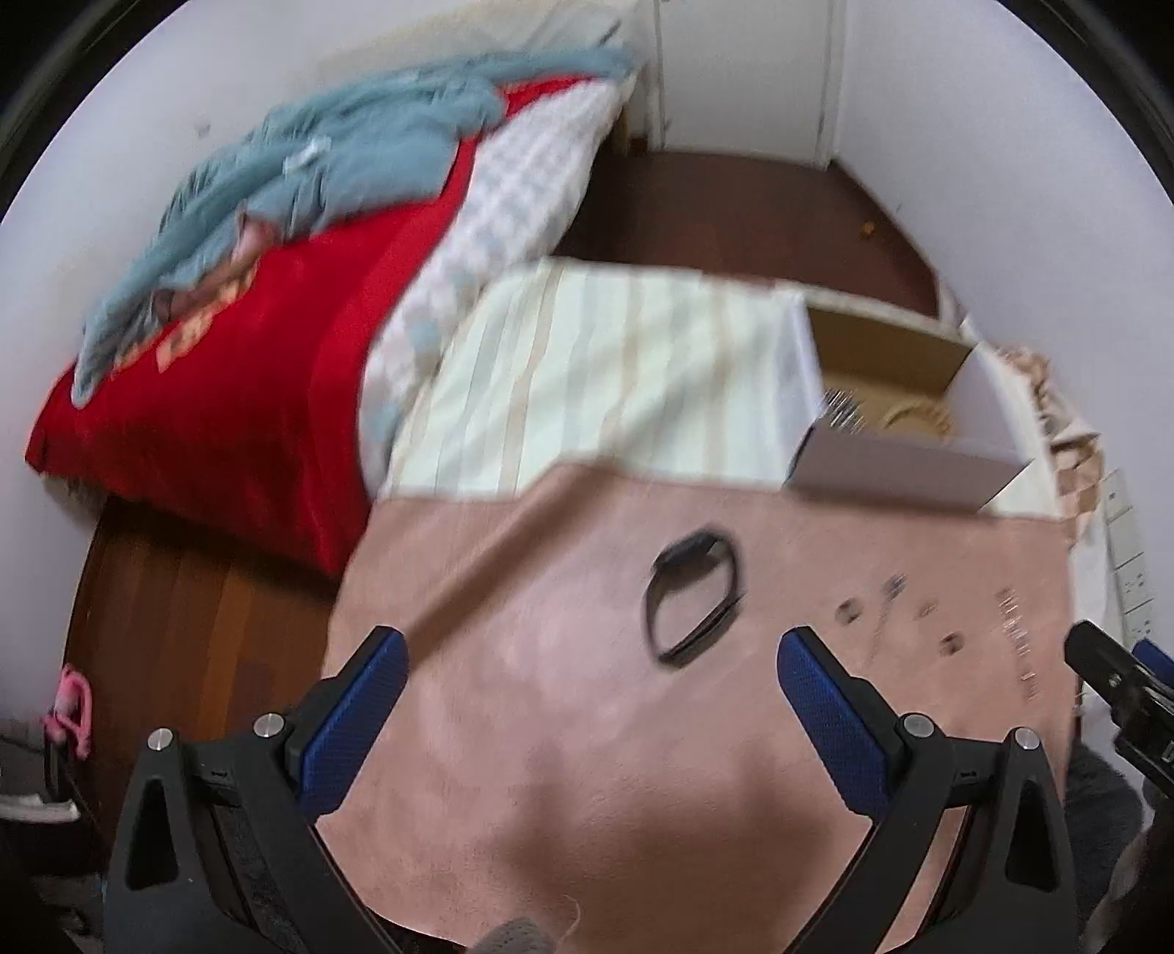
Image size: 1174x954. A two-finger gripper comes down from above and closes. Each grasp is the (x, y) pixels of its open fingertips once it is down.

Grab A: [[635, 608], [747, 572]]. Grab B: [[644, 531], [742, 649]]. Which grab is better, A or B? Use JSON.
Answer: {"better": "B", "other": "slips"}

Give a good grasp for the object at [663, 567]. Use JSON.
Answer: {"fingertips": [[661, 543], [726, 640]]}

